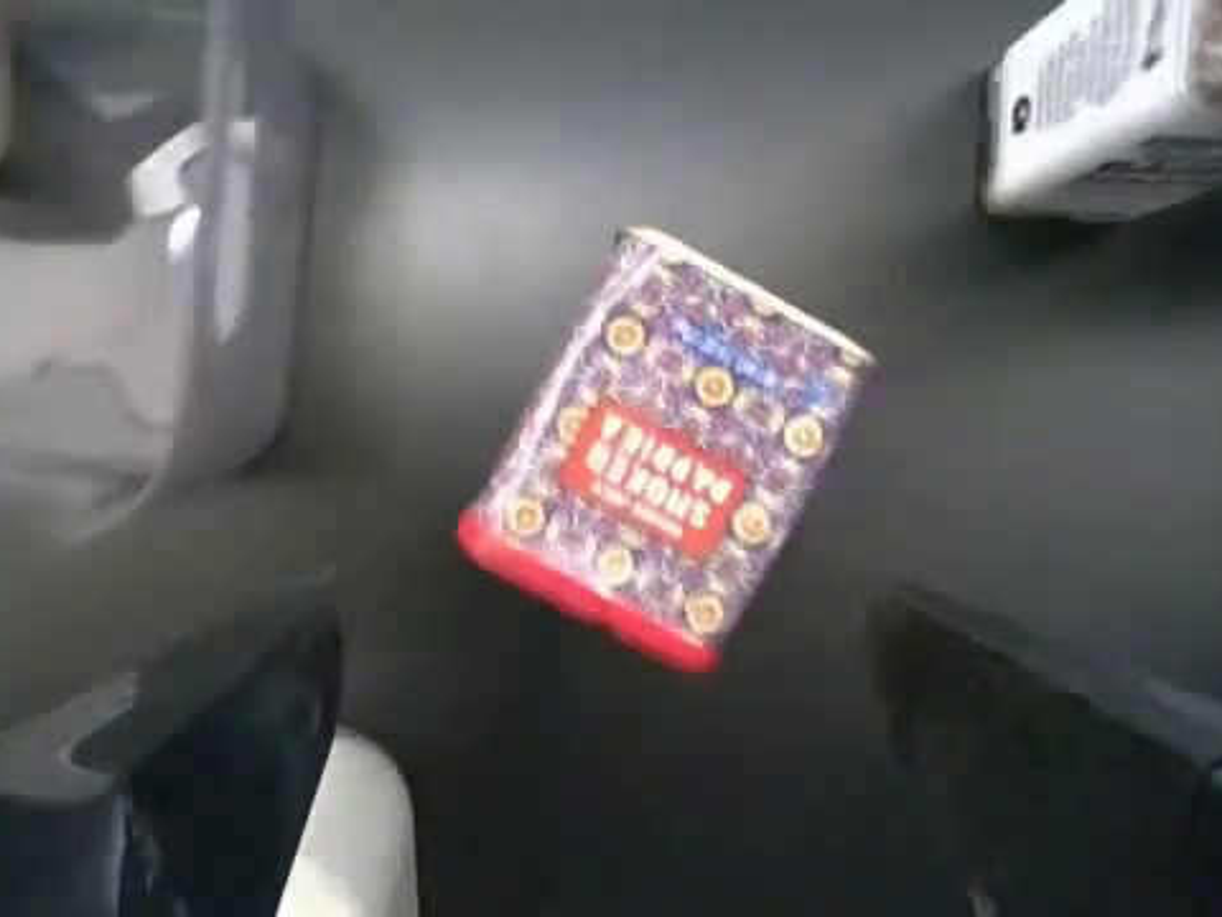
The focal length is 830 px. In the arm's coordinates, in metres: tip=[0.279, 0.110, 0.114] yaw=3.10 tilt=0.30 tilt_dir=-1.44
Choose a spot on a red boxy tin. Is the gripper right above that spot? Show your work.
Red boxy tin: pixel (670, 447)
Going straight down, the gripper lands at: (592, 526)
Offset right in the picture ~ 0.017 m
Offset up in the picture ~ 0.018 m
Picture right, in the arm's axes = (cos(yaw), sin(yaw)) = (cos(3.10), sin(3.10)) = (-0.999, 0.042)
Picture up, in the arm's axes = (-sin(yaw), cos(yaw)) = (-0.042, -0.999)
Move = offset right * picture right + offset up * picture up = 0.017 * (-0.999, 0.042) + 0.018 * (-0.042, -0.999) = (-0.018, -0.017) m
Goal = tip + move = (0.279, 0.110) + (-0.018, -0.017) = (0.261, 0.093) m
Distance to move = sqrt((-0.018)**2 + (-0.017)**2) = 0.025 m
Lined up (within 0.02 m)? 0.025 >= 0.02, so no
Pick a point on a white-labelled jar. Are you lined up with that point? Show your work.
White-labelled jar: pixel (1144, 92)
Going straight down, the gripper lands at: (592, 526)
Offset right in the picture ~ 0.108 m
Offset up in the picture ~ 0.089 m
Picture right, in the arm's axes = (cos(yaw), sin(yaw)) = (cos(3.10), sin(3.10)) = (-0.999, 0.042)
Picture up, in the arm's axes = (-sin(yaw), cos(yaw)) = (-0.042, -0.999)
Move = offset right * picture right + offset up * picture up = 0.108 * (-0.999, 0.042) + 0.089 * (-0.042, -0.999) = (-0.112, -0.084) m
Goal = tip + move = (0.279, 0.110) + (-0.112, -0.084) = (0.167, 0.026) m
Distance to move = sqrt((-0.112)**2 + (-0.084)**2) = 0.140 m
Lined up (within 0.02 m)? 0.140 >= 0.02, so no
